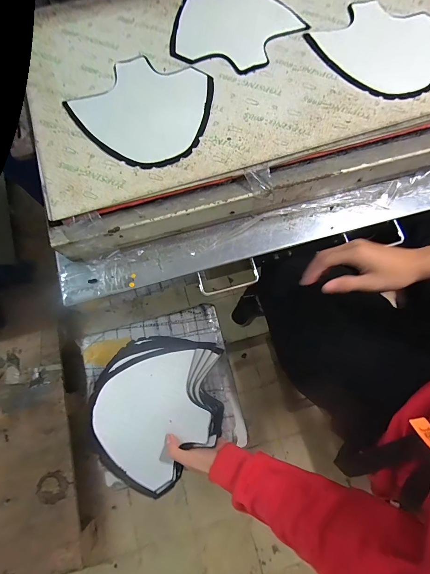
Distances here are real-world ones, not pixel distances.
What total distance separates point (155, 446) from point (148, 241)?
13.00 inches

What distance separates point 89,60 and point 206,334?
1.751 ft

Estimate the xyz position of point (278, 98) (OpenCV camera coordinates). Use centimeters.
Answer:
(10.0, -29.4, 44.9)

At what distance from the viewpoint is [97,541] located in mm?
1017

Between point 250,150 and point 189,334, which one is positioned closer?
point 250,150

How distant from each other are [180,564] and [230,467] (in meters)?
0.971

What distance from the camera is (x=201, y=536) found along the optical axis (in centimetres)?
110.6

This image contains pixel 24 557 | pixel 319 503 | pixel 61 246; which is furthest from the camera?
pixel 24 557

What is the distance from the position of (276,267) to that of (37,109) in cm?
47.1

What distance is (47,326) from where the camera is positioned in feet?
3.699

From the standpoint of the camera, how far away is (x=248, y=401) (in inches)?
44.96

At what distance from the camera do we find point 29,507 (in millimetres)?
954

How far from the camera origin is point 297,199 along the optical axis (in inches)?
18.85

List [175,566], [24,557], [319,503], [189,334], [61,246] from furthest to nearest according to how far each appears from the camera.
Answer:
[175,566] → [24,557] → [189,334] → [61,246] → [319,503]

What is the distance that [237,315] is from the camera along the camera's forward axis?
1.205 metres

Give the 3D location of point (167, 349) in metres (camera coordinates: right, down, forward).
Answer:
(-0.084, 0.110, 0.507)

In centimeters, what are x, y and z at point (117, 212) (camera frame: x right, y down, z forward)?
(-14.1, -10.8, 41.8)

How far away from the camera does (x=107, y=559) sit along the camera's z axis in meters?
1.011

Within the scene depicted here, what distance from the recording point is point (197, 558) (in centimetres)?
106.5

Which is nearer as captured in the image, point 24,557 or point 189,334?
point 189,334

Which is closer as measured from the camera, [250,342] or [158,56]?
[158,56]

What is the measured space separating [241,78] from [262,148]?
0.133 metres

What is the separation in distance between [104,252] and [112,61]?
0.310m
